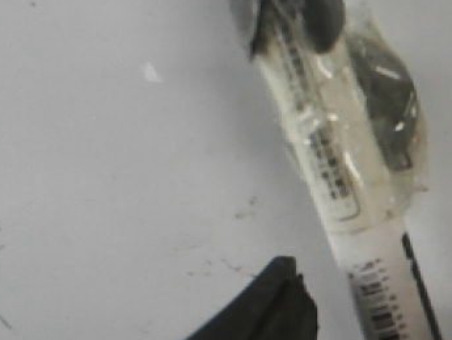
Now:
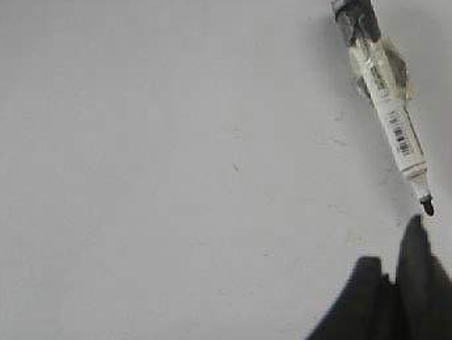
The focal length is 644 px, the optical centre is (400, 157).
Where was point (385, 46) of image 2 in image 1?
[359, 51]
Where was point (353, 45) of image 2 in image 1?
[262, 55]
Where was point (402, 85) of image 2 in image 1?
[403, 165]
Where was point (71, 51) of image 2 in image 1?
out of view
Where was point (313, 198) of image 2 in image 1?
out of view
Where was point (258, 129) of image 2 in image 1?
[46, 229]
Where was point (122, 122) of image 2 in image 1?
out of view
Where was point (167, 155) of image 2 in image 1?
out of view
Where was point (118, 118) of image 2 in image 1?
out of view
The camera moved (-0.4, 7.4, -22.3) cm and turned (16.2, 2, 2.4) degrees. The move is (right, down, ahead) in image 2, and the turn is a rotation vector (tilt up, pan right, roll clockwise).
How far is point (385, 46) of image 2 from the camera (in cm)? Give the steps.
Same point in image 1: (359, 51)
Lens distortion: small
Corrected for the turn = (359, 51) rotated by (-16.2, -2, -2.4) degrees = (336, 237)
Parallax in y = 237 - 46 = 191 px
Pixels from centre = 237 - 157 = 80 px
Depth = (focal length * move down - pixels from centre * move ahead) / parallax = (644 * 7.4 - 80 * (-22.3)) / 191 = (4765.6 - (-1784)) / 191 = 6549.6 / 191 = 34.3 cm
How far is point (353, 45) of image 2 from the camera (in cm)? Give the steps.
Same point in image 1: (262, 55)
Lens distortion: small
Corrected for the turn = (262, 55) rotated by (-16.2, -2, -2.4) degrees = (238, 245)
Parallax in y = 245 - 45 = 200 px
Pixels from centre = 245 - 157 = 88 px
Depth = (focal length * move down - pixels from centre * move ahead) / parallax = (644 * 7.4 - 88 * (-22.3)) / 200 = (4765.6 - (-1962.4)) / 200 = 6728 / 200 = 33.6 cm
